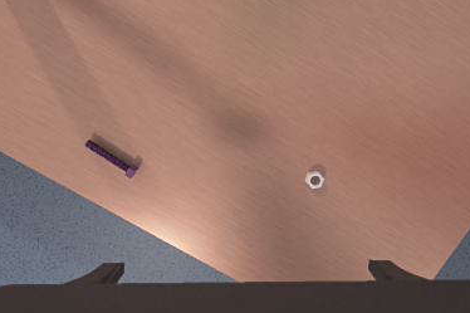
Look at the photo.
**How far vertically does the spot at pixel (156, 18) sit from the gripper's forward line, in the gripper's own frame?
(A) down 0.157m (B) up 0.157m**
B

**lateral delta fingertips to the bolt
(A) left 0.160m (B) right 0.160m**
A

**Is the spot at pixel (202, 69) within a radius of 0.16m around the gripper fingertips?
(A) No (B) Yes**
A

